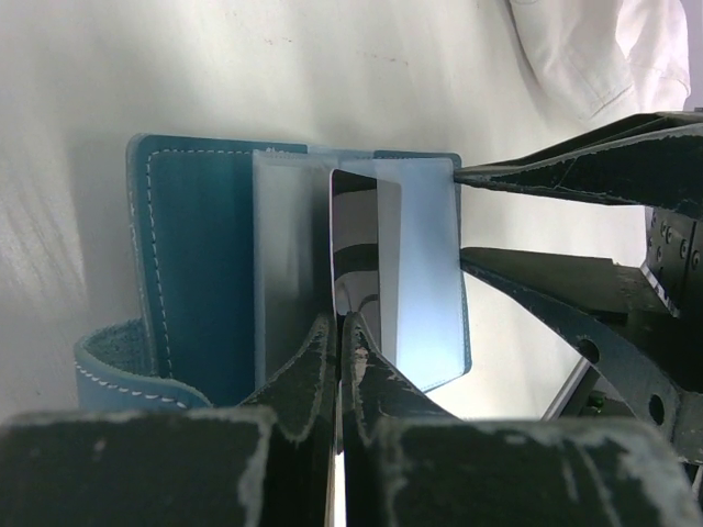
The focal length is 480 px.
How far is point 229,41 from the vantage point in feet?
0.444

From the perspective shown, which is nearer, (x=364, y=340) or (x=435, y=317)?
(x=364, y=340)

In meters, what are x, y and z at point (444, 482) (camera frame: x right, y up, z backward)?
(0.006, -0.014, -0.030)

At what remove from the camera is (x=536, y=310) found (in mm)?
174

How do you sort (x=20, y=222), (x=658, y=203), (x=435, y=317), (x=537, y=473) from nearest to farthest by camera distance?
(x=537, y=473) → (x=20, y=222) → (x=658, y=203) → (x=435, y=317)

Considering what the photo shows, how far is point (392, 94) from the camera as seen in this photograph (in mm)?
188

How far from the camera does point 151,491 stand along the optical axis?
0.098ft

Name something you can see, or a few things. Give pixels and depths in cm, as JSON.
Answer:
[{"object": "dark credit card", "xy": [354, 220], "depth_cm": 15.2}, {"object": "card holder", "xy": [198, 253], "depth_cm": 12.5}]

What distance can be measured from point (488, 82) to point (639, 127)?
0.105m

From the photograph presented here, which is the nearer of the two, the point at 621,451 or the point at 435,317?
the point at 621,451

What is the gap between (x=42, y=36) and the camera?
0.337 ft

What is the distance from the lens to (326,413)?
76mm

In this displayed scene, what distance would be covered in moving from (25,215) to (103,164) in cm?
2.1

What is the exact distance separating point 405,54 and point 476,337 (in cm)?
14.1

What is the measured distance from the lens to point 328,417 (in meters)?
0.075

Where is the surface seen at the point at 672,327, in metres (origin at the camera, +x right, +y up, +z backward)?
(0.097, -0.019, -0.143)

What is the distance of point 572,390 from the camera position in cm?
34.6

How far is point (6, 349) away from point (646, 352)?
6.25 inches
